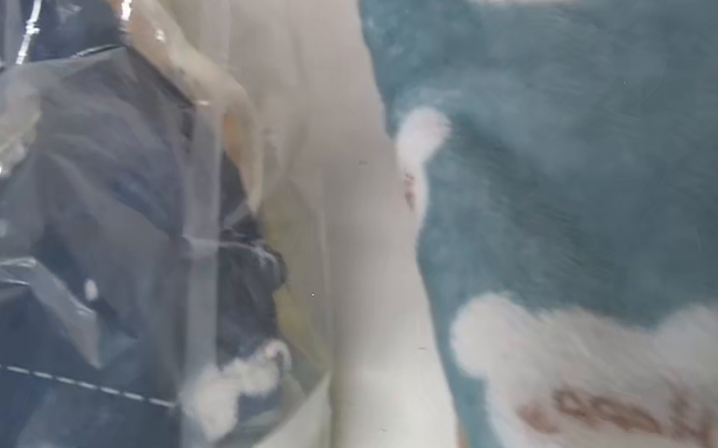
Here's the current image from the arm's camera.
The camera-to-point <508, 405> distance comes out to 157 mm.
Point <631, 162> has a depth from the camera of 175 mm.
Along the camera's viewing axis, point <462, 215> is 188 mm out.
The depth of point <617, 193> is 174 mm.
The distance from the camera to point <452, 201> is 193 mm.
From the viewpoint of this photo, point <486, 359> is 166 mm away.
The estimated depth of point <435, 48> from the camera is 217 mm.
